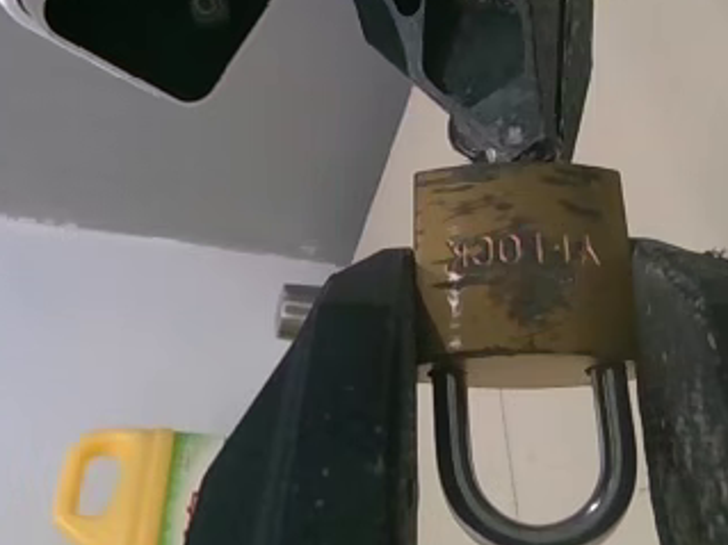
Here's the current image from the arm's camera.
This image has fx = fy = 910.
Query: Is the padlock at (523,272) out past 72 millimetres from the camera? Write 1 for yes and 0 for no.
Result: 1
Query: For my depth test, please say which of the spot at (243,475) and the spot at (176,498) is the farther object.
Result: spot at (176,498)
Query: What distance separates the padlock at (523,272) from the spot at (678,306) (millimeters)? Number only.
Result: 18
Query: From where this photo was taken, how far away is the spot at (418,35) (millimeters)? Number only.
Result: 111
